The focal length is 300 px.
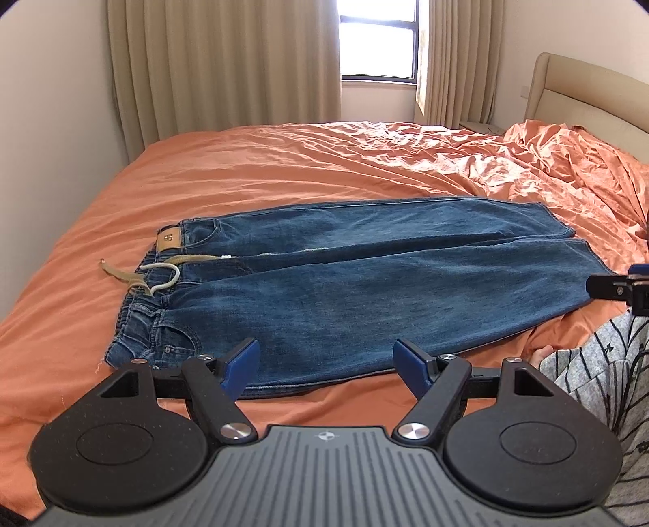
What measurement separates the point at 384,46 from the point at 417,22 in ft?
1.027

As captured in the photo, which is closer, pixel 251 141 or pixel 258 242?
pixel 258 242

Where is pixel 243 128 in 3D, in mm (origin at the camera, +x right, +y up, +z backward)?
(-352, 607, -1154)

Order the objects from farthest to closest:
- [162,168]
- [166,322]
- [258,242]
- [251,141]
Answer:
[251,141] > [162,168] > [258,242] > [166,322]

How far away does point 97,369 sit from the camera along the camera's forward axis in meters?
0.287

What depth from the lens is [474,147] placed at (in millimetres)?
1008

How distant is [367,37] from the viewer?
5.072 feet

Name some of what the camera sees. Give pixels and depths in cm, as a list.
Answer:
- orange bed (284,162): 79.9 cm

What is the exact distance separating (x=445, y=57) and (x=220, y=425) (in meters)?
2.100

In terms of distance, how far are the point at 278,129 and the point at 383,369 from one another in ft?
3.565

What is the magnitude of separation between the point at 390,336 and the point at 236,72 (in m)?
1.669

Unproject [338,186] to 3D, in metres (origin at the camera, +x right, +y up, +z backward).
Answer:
(0.029, 0.195, -0.678)

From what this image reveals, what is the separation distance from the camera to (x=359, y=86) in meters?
1.662

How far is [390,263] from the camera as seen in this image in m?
0.443

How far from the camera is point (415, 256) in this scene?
45.5 centimetres

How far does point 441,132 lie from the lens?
1.122 m

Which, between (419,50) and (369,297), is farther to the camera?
(419,50)

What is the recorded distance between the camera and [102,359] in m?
0.298
